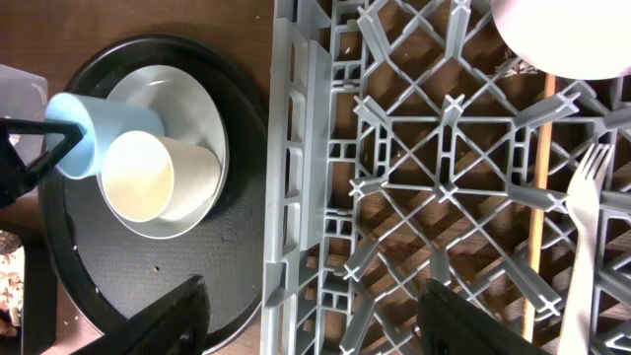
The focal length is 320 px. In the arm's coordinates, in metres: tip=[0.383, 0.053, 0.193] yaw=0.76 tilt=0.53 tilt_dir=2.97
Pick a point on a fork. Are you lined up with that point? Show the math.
Fork: pixel (582, 202)
Spot straight below the gripper: (387, 215)
Gap right in the image ≈ 0.130 m
Gap up in the image ≈ 0.017 m
Image right, in the arm's axes = (cos(yaw), sin(yaw)) = (cos(0.76), sin(0.76)) = (0.725, 0.689)
Image up, in the arm's axes = (-sin(yaw), cos(yaw)) = (-0.689, 0.725)
Move = gap right × image right + gap up × image up = 0.130 × (0.725, 0.689) + 0.017 × (-0.689, 0.725) = (0.083, 0.102) m
Target = tip + move = (0.383, 0.053) + (0.083, 0.102) = (0.466, 0.155) m
Distance to move = √(0.083² + 0.102²) = 0.132 m
Lined up (within 0.02 m)? 0.132 ≥ 0.02, so no
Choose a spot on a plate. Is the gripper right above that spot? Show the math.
Plate: pixel (159, 88)
Spot straight below the gripper: (387, 215)
Gap right in the image ≈ -0.254 m
Gap up in the image ≈ 0.131 m
Image right, in the arm's axes = (cos(yaw), sin(yaw)) = (cos(0.76), sin(0.76)) = (0.725, 0.689)
Image up, in the arm's axes = (-sin(yaw), cos(yaw)) = (-0.689, 0.725)
Move = gap right × image right + gap up × image up = -0.254 × (0.725, 0.689) + 0.131 × (-0.689, 0.725) = (-0.274, -0.080) m
Target = tip + move = (0.383, 0.053) + (-0.274, -0.080) = (0.109, -0.027) m
Distance to move = √((-0.274)² + (-0.080)²) = 0.285 m
Lined up (within 0.02 m)? 0.285 ≥ 0.02, so no
